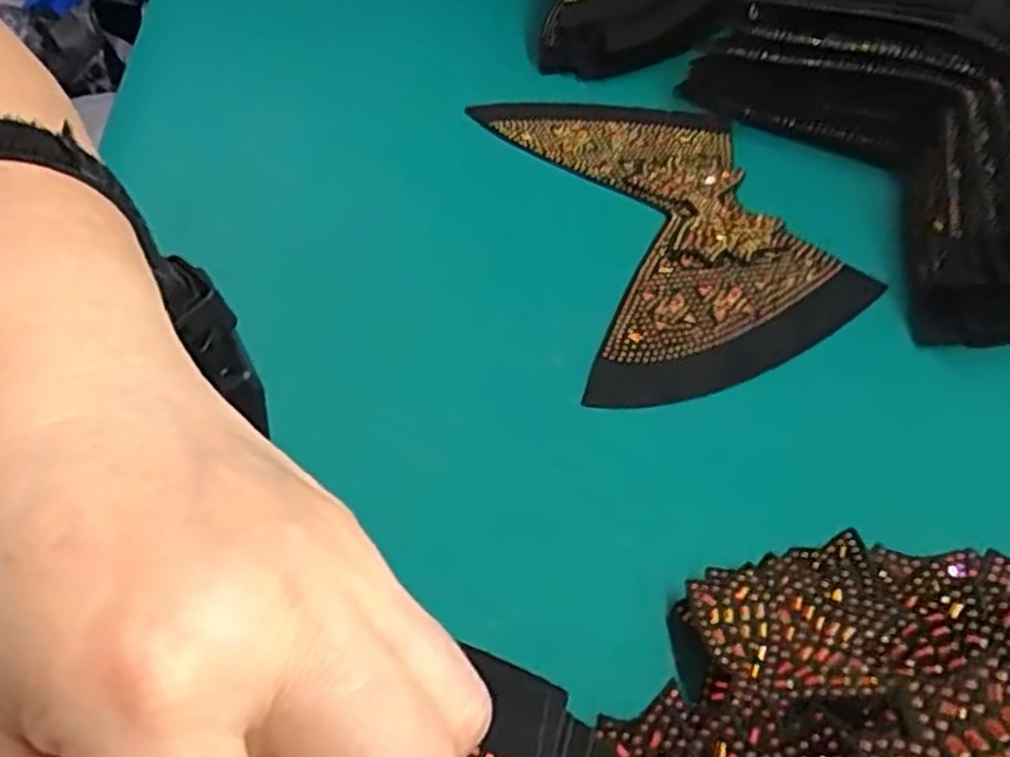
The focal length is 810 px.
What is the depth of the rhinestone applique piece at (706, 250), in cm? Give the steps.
Edges: (577, 104), (696, 399)
Actual size ~ 15.7 cm
Apparent size = sqrt((696 - 577)**2 + (399 - 104)**2) = 318 px
Depth = focal length * actual size / apparent size = 810 * 15.7 / 318 = 40.0 cm
